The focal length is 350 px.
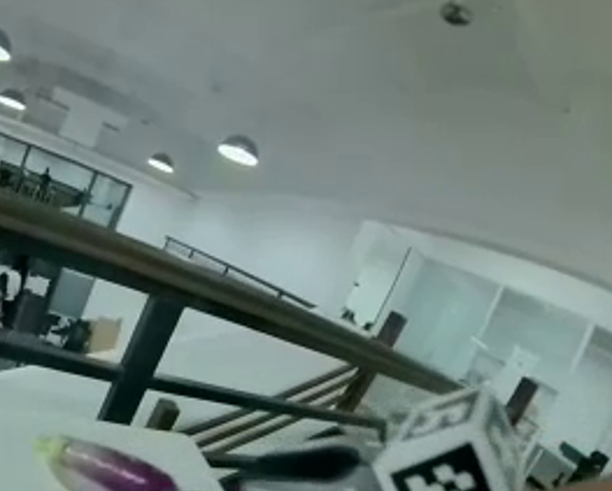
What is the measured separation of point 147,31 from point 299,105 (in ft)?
7.591

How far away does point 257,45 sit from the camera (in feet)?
14.128

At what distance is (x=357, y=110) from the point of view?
5070mm

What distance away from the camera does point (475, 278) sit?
5685mm

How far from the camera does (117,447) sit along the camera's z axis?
37.8cm

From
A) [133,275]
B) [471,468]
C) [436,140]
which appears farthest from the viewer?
[436,140]

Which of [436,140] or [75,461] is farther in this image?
[436,140]

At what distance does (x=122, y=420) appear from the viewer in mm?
541

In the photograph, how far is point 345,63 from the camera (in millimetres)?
4297

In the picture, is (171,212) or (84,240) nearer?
(84,240)

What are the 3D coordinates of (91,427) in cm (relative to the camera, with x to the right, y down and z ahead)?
(-29.2, 25.9, 39.0)

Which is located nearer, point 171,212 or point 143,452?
point 143,452

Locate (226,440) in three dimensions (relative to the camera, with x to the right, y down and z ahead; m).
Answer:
(-0.606, 1.740, 2.806)

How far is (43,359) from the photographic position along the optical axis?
0.454m

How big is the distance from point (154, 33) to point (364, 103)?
2.835 metres

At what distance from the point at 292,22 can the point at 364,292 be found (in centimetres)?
374.9

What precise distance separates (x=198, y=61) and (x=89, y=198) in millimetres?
3868

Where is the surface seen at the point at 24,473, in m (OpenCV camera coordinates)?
(-0.283, 0.242, 0.236)

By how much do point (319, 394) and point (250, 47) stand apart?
413.8 centimetres

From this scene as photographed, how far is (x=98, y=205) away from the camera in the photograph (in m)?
6.726

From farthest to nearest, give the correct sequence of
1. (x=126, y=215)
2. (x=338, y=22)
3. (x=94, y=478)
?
(x=126, y=215) → (x=338, y=22) → (x=94, y=478)

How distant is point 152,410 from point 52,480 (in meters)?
2.516

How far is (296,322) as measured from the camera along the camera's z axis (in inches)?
29.59
